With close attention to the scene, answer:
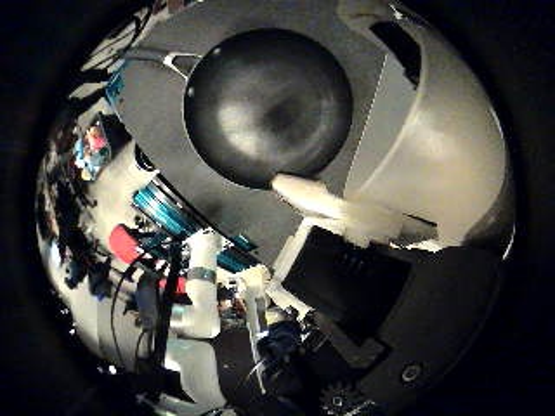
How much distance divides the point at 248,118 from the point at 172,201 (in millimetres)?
331

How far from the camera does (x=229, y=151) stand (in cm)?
20.9

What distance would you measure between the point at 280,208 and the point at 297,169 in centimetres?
12.2

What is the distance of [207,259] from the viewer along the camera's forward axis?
0.396m

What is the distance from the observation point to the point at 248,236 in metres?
0.365

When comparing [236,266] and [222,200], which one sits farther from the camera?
[236,266]

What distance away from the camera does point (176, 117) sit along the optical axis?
0.171 meters

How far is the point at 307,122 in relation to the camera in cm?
21.3

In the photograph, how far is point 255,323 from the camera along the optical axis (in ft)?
9.663

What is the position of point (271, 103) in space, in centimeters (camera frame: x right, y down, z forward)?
(-0.5, -17.4, 18.9)

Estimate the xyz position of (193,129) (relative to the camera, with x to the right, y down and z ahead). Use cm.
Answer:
(-11.6, -11.0, 15.5)

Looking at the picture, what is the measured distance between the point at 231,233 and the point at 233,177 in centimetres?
19.1

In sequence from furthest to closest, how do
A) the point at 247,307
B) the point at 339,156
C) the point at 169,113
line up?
the point at 247,307, the point at 339,156, the point at 169,113

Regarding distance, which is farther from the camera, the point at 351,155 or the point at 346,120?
the point at 351,155

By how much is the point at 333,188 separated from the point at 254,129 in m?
0.239

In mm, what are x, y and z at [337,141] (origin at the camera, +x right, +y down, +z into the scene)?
(113, -116, 210)

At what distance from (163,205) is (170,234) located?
0.165m

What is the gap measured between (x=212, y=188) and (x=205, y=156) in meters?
0.103

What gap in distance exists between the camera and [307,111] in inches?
8.04

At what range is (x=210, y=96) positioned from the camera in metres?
0.154

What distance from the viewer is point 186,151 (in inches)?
8.33

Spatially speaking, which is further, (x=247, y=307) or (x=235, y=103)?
(x=247, y=307)

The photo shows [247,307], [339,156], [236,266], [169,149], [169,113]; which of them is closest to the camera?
[169,113]
